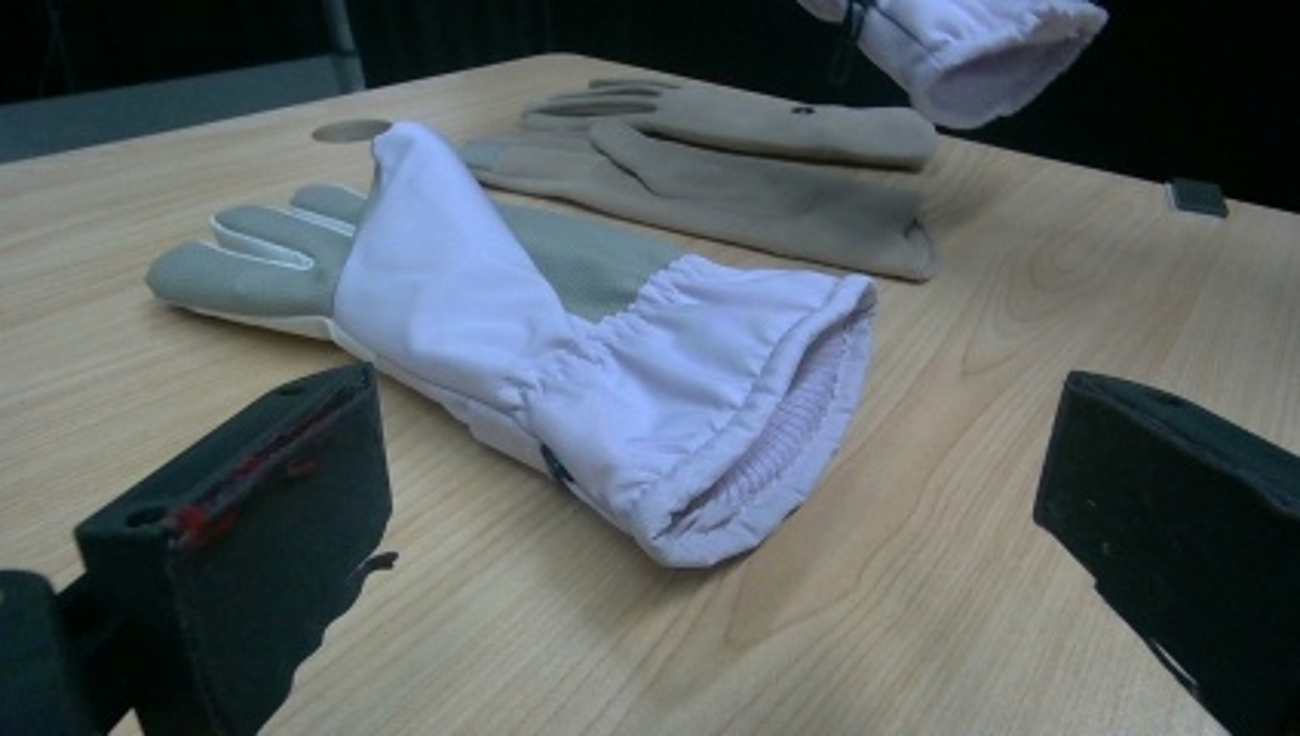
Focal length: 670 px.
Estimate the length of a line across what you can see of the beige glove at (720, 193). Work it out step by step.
Real span ≈ 23.3 cm
Endpoints: (482, 139), (928, 240)
Span in the image = √((928 − 482)² + (240 − 139)²) = 457 px
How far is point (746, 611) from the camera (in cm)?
14.5
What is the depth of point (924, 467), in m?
0.181
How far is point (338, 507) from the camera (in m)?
0.073
